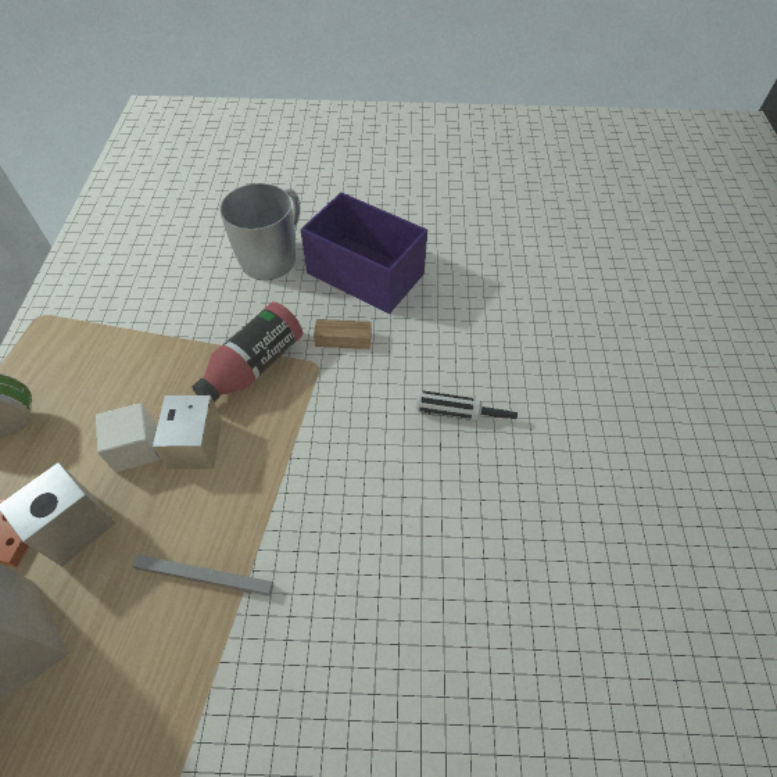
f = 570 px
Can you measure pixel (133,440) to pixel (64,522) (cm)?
9.9
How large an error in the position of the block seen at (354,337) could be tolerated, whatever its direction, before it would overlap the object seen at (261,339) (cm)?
1.3
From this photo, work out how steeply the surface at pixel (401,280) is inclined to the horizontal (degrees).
90
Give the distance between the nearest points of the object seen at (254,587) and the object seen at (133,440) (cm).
10.4
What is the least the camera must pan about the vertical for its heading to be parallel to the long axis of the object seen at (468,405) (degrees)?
81
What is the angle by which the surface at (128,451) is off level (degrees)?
88
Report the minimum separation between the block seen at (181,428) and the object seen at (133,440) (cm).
1.0
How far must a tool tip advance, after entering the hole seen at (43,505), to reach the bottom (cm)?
2.0
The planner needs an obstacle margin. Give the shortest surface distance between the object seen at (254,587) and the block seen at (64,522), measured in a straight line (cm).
5.0
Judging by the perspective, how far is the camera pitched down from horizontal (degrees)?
56
